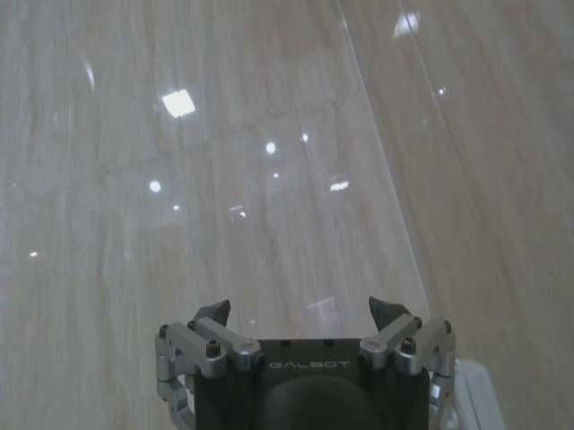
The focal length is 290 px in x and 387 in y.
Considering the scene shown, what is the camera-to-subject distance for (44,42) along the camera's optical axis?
0.859 m

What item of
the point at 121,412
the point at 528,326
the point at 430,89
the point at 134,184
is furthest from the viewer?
the point at 134,184

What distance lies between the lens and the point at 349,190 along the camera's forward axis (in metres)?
0.694

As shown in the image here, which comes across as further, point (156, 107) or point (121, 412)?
point (156, 107)

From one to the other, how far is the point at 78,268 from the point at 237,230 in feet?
1.286

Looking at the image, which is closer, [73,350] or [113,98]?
[73,350]

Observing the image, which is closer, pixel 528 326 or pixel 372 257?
pixel 528 326

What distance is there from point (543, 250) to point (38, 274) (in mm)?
975

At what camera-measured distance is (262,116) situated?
0.758m

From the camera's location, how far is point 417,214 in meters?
0.610

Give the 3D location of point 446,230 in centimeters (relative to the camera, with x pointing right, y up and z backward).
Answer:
(27.6, -1.2, -51.3)

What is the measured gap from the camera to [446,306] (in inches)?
21.90

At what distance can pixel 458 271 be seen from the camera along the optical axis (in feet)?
1.631

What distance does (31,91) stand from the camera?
0.821 metres

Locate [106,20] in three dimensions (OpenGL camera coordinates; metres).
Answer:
(-0.562, 0.460, -0.863)

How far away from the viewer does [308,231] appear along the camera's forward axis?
0.677 meters

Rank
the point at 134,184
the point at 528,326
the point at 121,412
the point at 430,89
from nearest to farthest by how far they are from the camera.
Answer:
the point at 528,326 → the point at 430,89 → the point at 121,412 → the point at 134,184

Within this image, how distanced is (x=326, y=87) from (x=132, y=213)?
554mm

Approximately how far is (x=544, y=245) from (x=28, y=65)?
1239 millimetres

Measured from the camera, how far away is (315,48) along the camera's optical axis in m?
0.794

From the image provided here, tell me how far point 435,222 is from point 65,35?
1093 mm

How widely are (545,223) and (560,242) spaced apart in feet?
0.065

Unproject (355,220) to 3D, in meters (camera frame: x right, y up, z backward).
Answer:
(0.150, 0.002, -0.674)
